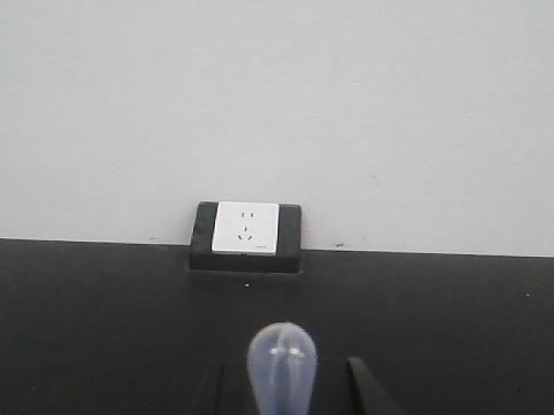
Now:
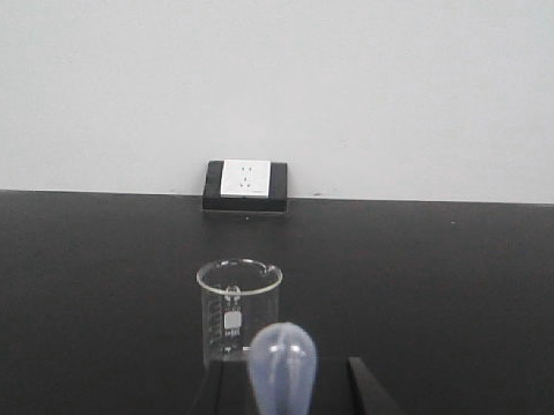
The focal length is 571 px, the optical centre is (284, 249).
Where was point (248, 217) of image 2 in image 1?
[248, 283]
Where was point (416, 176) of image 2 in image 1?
[471, 223]
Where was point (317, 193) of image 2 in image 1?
[340, 244]
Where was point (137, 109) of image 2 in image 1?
[105, 136]
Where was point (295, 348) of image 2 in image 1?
moved
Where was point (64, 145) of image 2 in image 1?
[13, 181]
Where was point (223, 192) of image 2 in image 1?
[217, 247]
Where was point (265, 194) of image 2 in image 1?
[271, 251]
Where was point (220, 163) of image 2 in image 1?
[213, 206]
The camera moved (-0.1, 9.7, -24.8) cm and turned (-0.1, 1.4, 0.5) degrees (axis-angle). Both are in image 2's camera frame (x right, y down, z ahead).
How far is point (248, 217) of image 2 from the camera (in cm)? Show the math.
Match in image 1: (248, 283)
Lens distortion: small
With the camera's turn undone = (248, 283) rotated by (0.1, -1.4, -0.5) degrees = (234, 282)
Disparity in y = 282 − 217 = 65 px
Pixels from centre = 282 − 249 = 33 px
Depth = (focal length × move down − pixels from centre × move ahead) ÷ disparity = (571 × 9.7 − 33 × (-24.8)) ÷ 65 = (5538.7 − (-818.4)) ÷ 65 = 6357.1 ÷ 65 = 97.8 cm
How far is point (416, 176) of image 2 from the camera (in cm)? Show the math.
Match in image 1: (471, 223)
Lens distortion: small
With the camera's turn undone = (471, 223) rotated by (0.1, -1.4, -0.5) degrees = (455, 221)
Disparity in y = 221 − 176 = 45 px
Pixels from centre = 221 − 249 = -28 px
Depth = (focal length × move down − pixels from centre × move ahead) ÷ disparity = (571 × 9.7 − (-28) × (-24.8)) ÷ 45 = (5538.7 − 694.4) ÷ 45 = 4844.3 ÷ 45 = 107.7 cm
